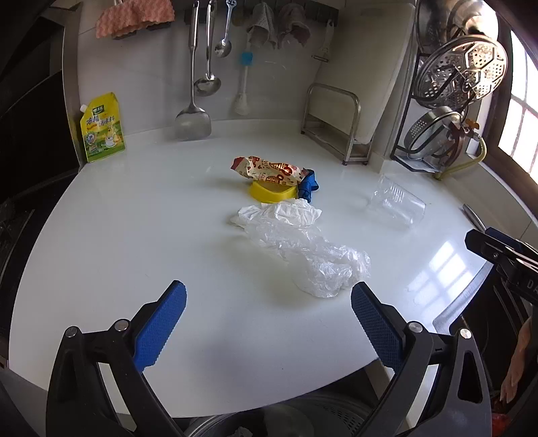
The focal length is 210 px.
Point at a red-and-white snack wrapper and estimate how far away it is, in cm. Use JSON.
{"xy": [282, 173], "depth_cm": 30.1}
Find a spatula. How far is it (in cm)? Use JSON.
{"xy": [193, 122], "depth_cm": 43.3}
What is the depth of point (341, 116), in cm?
41.8
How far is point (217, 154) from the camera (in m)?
0.428
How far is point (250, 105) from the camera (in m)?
0.504
